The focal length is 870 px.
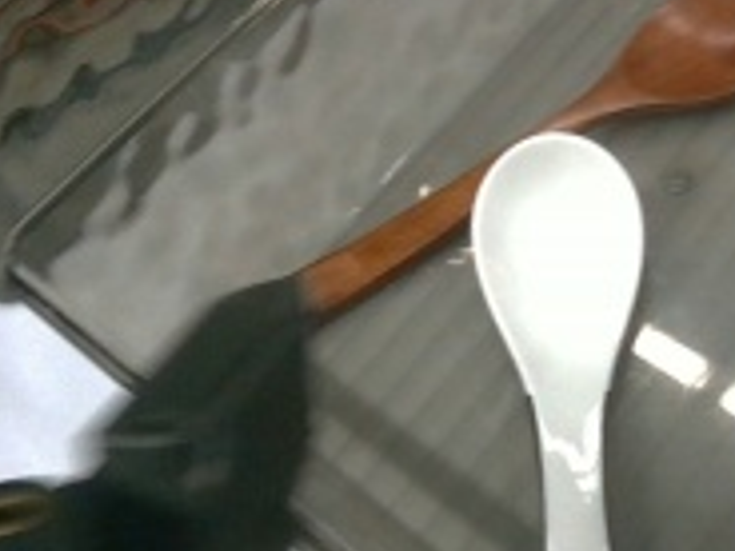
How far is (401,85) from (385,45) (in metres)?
0.016

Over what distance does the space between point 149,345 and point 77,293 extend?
33 mm

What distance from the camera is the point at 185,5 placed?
0.271m

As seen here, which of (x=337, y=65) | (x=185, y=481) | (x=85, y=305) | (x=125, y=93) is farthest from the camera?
(x=125, y=93)

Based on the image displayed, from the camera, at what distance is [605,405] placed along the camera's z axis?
0.670 feet

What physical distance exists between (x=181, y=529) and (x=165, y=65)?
0.230m

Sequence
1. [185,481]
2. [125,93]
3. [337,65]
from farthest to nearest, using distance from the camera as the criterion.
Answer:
[125,93] → [337,65] → [185,481]

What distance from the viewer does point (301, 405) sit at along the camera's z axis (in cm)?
8.9

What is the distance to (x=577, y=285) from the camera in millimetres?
205

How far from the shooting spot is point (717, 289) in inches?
8.25

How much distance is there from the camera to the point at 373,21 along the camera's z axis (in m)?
0.227

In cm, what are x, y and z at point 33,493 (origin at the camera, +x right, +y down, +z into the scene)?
(-2.5, 1.7, 7.0)

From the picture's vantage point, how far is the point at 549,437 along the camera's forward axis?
190 mm

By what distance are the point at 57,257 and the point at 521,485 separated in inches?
4.46

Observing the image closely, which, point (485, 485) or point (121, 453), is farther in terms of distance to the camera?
point (485, 485)

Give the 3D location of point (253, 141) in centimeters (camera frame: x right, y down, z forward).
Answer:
(-2.7, -3.3, 21.8)

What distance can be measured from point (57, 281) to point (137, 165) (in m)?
0.030

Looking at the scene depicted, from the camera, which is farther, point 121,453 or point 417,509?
point 417,509

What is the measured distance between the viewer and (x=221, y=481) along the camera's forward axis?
0.230 ft

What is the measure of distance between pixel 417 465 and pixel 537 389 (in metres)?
0.037

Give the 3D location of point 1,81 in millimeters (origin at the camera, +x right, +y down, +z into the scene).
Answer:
(-94, -51, 243)

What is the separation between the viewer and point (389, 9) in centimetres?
22.9
